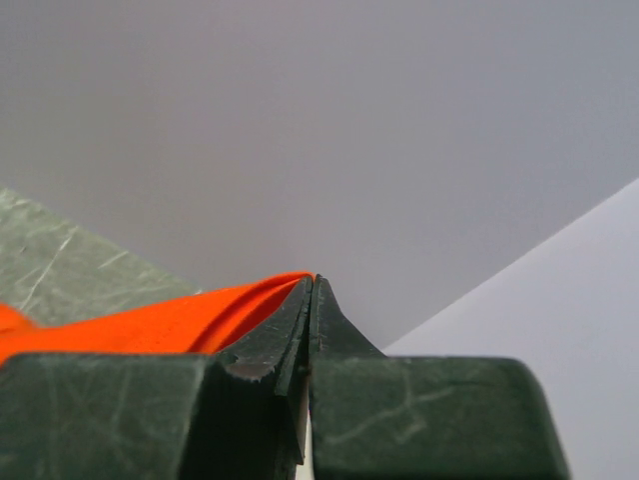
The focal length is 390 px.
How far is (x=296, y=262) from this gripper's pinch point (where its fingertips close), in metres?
0.525

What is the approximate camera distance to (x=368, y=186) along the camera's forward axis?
556 millimetres

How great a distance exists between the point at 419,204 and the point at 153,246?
469 millimetres

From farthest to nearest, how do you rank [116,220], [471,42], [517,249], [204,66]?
[116,220], [517,249], [204,66], [471,42]

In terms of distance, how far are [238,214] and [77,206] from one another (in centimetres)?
29.0

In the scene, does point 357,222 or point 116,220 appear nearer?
point 357,222

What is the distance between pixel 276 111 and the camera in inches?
19.98

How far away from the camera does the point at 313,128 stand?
20.23 inches

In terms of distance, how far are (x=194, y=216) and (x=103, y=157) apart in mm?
159

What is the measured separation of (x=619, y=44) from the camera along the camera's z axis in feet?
1.328

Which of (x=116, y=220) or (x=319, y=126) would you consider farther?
(x=116, y=220)

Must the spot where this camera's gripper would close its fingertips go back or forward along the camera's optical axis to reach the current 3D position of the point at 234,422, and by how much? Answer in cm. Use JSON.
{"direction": "back", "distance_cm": 10.6}

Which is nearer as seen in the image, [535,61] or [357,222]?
[535,61]

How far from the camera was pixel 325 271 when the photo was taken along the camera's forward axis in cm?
67.4

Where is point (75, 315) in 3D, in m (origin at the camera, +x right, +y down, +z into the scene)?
(-0.387, 0.119, 0.599)

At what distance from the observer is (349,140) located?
20.34 inches

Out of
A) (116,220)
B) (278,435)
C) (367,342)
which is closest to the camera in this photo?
(278,435)

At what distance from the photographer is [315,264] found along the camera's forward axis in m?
0.668

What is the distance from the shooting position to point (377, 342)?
775 millimetres

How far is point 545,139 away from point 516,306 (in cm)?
22.4

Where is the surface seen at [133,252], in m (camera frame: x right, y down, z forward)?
(-0.356, 0.027, 0.717)

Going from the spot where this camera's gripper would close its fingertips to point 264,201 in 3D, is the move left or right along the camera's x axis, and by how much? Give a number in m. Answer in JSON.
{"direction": "left", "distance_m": 0.091}

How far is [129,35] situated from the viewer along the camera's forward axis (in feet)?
1.553

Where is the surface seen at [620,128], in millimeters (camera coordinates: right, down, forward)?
(342, -127, 453)

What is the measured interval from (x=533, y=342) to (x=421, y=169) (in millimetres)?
261

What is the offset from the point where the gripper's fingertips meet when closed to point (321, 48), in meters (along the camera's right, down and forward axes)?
(-0.001, -0.237, 0.302)

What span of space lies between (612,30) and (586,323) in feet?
1.022
